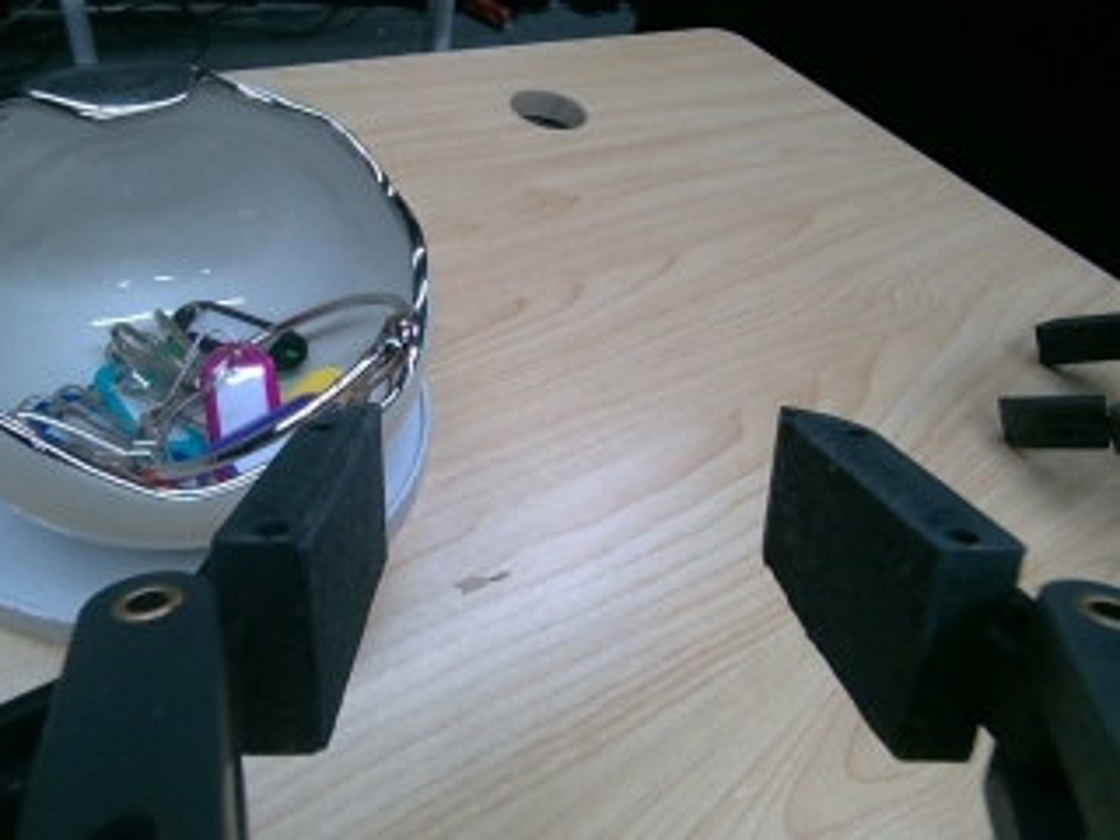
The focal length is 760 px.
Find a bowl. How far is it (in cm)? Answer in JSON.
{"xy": [152, 250], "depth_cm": 24.8}
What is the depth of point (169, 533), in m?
0.184
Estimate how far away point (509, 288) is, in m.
0.351
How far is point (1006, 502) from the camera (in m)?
0.319
